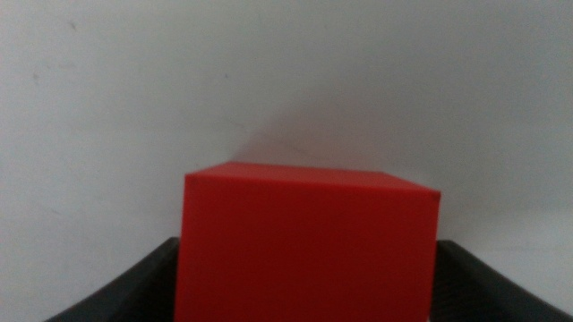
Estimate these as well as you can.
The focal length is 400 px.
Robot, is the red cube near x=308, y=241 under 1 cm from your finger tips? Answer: No
